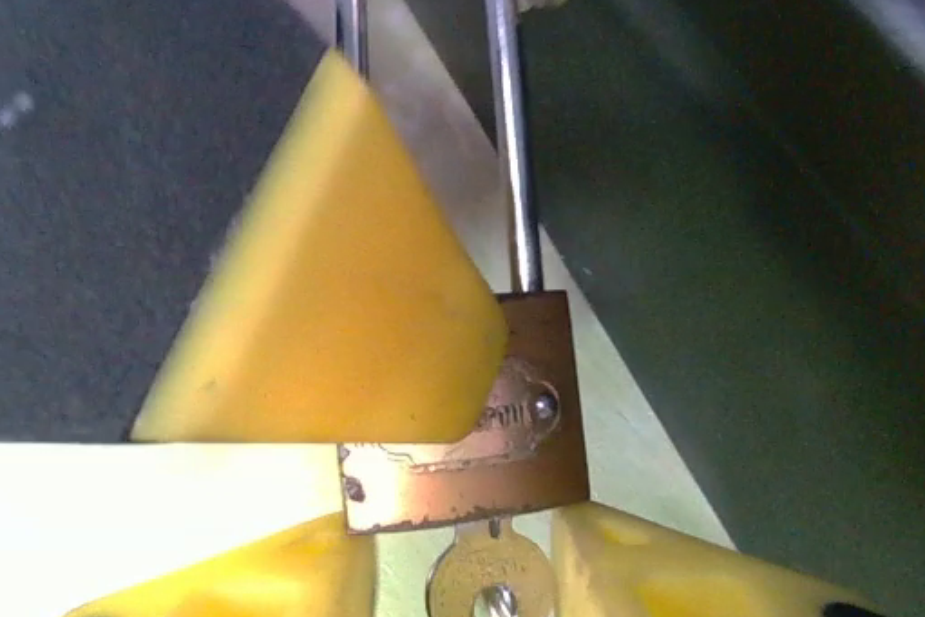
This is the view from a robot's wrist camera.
how far to strafe and how far to raise or lower to aim at the padlock
In mm, please. Tell me briefly.
Answer:
You'd go 6 mm right and 16 mm up.
